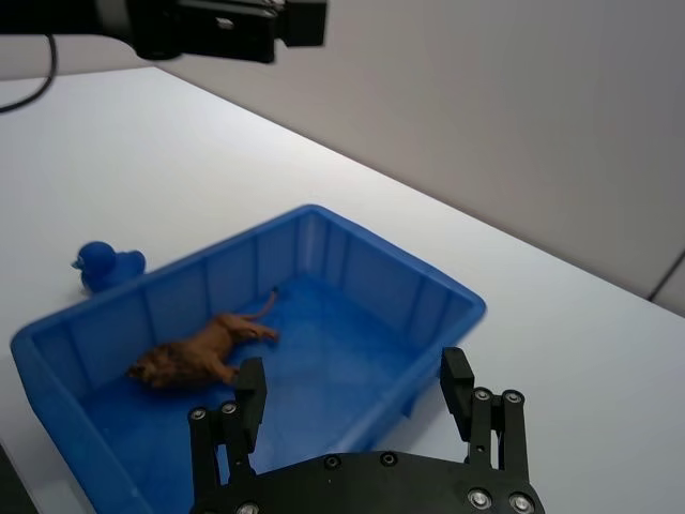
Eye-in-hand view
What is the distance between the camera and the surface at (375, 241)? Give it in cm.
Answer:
33.7cm.
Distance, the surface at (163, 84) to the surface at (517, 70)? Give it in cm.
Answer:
62.3cm.
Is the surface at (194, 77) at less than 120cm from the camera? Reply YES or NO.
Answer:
YES.
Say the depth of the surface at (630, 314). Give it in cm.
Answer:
41.8cm.
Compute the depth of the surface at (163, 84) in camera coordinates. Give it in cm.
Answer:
77.3cm.
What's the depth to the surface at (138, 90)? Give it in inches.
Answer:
28.8in.
